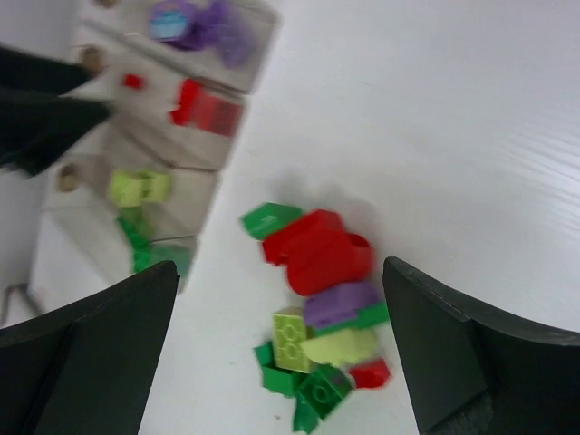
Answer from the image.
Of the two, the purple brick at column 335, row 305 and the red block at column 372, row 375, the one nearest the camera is the purple brick.
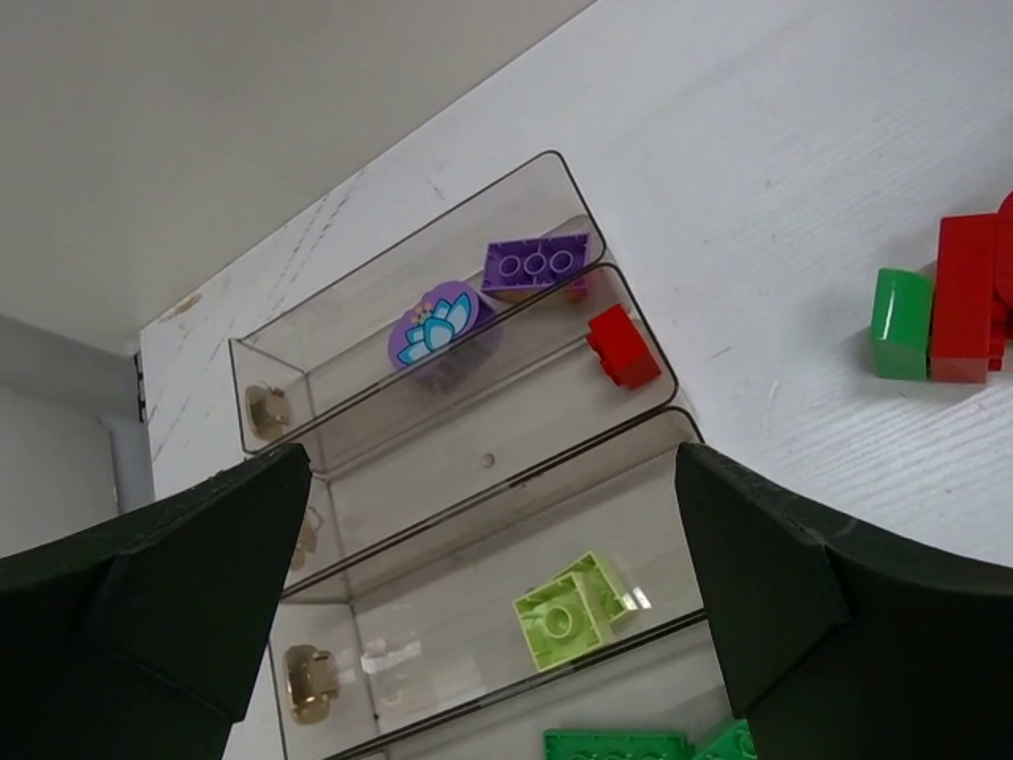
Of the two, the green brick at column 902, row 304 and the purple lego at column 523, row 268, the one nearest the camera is the green brick.
